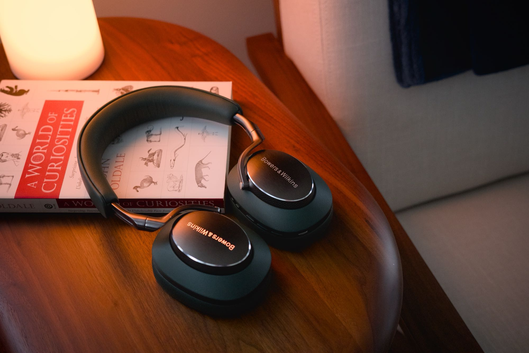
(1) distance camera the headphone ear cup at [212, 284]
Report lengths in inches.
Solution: 15.9
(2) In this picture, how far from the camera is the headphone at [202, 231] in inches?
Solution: 16.5
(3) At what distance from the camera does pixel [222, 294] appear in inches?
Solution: 15.9
